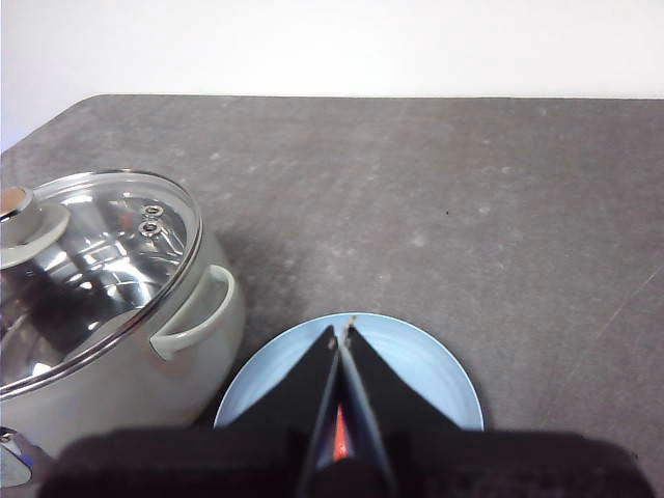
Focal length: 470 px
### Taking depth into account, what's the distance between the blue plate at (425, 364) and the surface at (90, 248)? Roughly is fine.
Straight line: 32 cm.

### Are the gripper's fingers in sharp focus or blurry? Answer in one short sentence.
The gripper's fingers look dark and blurry.

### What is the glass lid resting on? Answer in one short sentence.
The glass lid is resting on a pale pot with side handles.

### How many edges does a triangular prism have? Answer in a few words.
Nine edges

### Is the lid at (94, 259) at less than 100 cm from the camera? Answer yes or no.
yes

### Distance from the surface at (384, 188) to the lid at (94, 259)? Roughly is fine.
About 34 cm, straight-line.

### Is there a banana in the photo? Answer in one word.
No

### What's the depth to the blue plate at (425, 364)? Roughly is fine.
About 39 cm from the camera.

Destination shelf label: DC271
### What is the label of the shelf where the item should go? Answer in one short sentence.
The item should go to the shelf labelled DC271.

